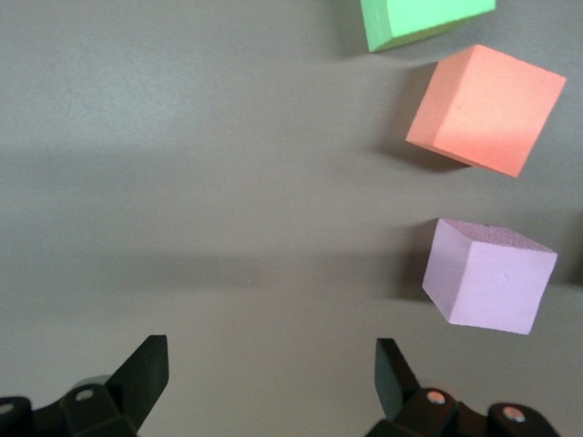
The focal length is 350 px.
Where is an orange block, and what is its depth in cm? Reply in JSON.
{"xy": [483, 109], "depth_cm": 21.3}
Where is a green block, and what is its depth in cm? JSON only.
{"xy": [419, 20], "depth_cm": 20.2}
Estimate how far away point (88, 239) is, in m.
0.300
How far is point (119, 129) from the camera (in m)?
0.276
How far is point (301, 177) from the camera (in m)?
0.284
